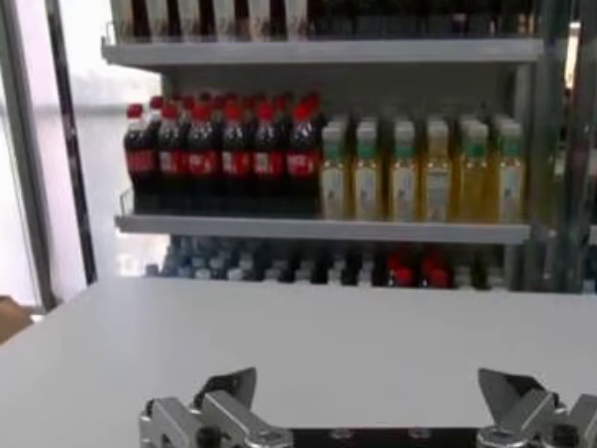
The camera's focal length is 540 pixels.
Nearer to camera: pixel [423, 366], or pixel [38, 238]? Answer in a sentence.
=> Comparing pixel [423, 366] with pixel [38, 238], the nearer to the camera is pixel [423, 366].
the depth at pixel [289, 205], in cm? Answer in a sentence.
=> The depth at pixel [289, 205] is 116.7 centimetres.
Tell me the distance from the viewpoint to pixel [94, 360]. Give it in cm. Answer in a sentence.
=> Pixel [94, 360] lies at roughly 48.0 centimetres from the camera.
